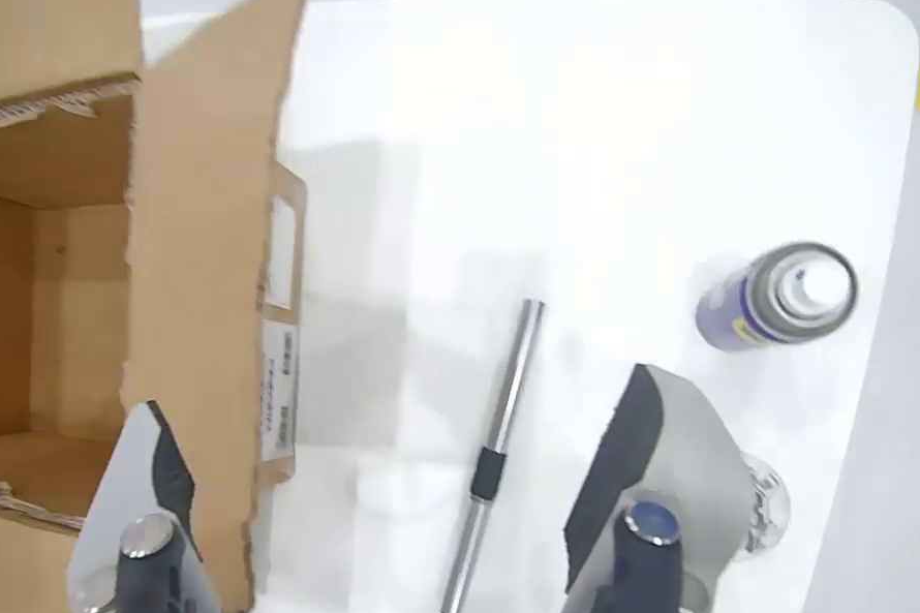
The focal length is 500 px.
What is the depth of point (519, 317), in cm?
33.7
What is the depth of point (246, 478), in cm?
19.2
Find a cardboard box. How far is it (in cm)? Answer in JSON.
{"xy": [1, 268], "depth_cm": 45.2}
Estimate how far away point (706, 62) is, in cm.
29.5
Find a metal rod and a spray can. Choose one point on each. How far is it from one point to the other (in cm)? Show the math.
Metal rod: pixel (504, 423), depth ≈ 33.5 cm
Spray can: pixel (778, 300), depth ≈ 20.4 cm
Offset across the image ≈ 11.6 cm
Depth offset = 33.5 − 20.4 = 13.1 cm
Distance = √(offset across the image² + depth offset²) = √(11.6² + 13.1²) = 17.5 cm
